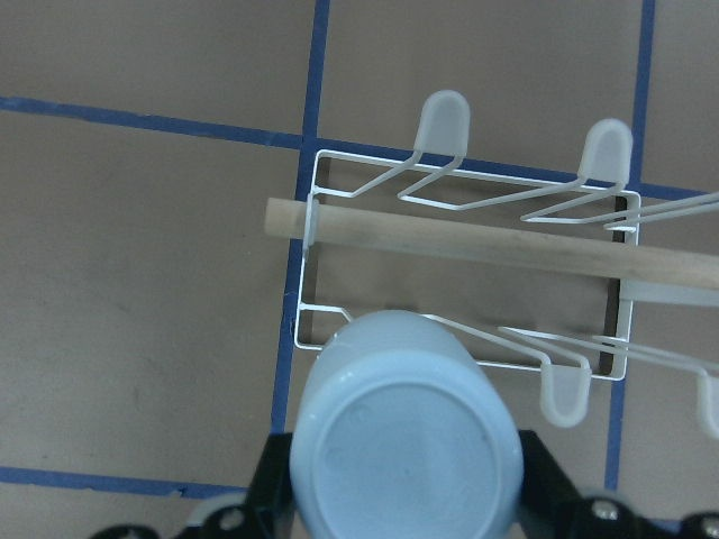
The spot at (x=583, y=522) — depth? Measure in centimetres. 10.4 cm.
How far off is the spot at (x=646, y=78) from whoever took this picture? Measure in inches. 14.9 in, roughly.
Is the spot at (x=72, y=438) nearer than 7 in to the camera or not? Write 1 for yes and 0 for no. 0
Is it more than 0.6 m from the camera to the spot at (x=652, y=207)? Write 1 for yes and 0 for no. 0
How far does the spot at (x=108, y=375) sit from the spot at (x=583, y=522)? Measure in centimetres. Around 31.6 cm.
